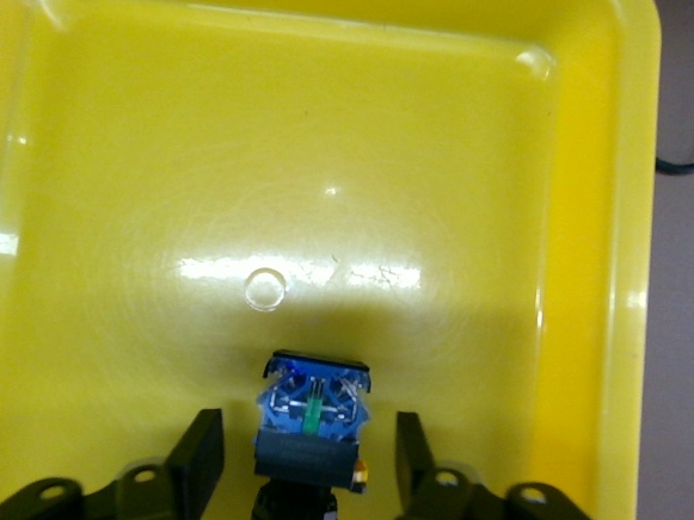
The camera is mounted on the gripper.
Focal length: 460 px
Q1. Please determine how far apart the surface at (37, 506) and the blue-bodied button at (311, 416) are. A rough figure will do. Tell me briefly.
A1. Somewhere around 7 cm.

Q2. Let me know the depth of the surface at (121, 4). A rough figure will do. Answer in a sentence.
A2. Its depth is about 19 cm.

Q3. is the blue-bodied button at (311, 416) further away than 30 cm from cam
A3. No

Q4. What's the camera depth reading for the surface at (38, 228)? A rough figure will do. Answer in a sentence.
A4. The depth is 18 cm.

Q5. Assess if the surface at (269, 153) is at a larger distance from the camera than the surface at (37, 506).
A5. Yes

